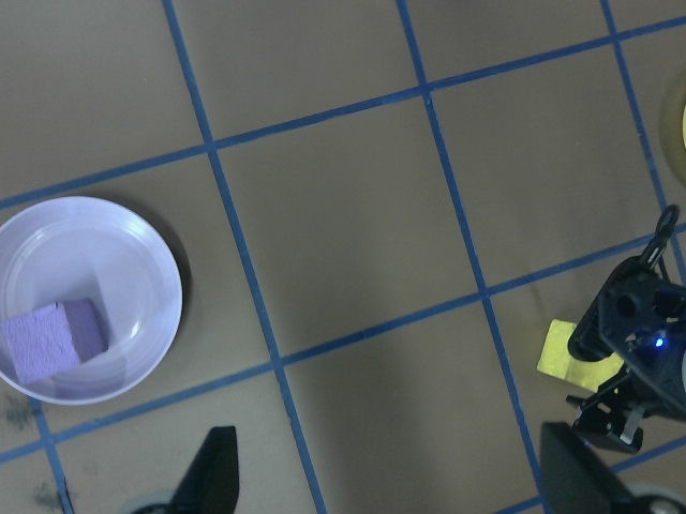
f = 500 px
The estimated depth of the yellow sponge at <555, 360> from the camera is 553 mm.
